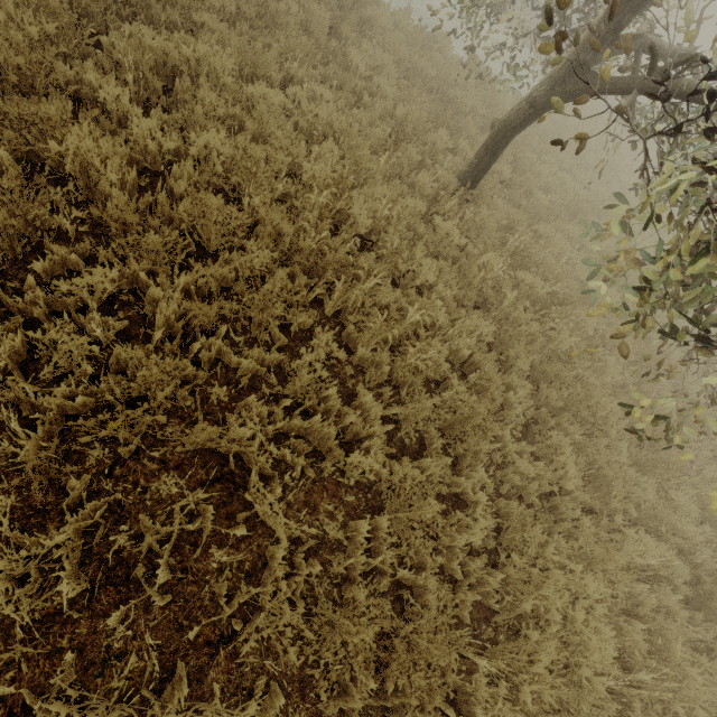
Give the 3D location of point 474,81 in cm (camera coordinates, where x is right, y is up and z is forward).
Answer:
(329, 786, 1016)

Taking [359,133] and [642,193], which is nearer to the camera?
[642,193]

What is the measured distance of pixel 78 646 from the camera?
2.23 meters

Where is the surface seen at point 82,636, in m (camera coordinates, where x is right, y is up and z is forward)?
(-1.74, -1.75, 2.26)

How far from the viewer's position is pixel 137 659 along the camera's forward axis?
2.25 meters

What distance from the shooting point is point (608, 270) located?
166 inches

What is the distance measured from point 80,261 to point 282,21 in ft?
20.6

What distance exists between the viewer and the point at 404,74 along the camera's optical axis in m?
8.66

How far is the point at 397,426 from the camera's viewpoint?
410 centimetres

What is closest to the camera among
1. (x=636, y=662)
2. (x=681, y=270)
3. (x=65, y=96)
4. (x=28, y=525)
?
(x=28, y=525)

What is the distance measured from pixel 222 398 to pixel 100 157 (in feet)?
8.12

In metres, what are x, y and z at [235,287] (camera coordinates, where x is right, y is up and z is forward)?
(-1.34, 0.78, 3.92)

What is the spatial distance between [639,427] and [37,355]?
17.3ft

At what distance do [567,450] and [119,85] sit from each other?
6.87 metres

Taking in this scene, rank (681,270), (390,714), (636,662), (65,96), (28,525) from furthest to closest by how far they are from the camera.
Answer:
(65,96) → (636,662) → (681,270) → (390,714) → (28,525)

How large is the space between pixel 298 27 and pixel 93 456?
8.35m

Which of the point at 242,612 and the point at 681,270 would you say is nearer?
the point at 242,612

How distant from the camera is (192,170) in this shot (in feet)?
13.3

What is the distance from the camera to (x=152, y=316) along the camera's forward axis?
330 cm

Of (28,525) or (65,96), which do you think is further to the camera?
(65,96)

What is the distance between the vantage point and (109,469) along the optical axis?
2.71m

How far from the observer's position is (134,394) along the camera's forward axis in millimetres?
2895

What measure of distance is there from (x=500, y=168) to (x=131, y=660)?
957 cm
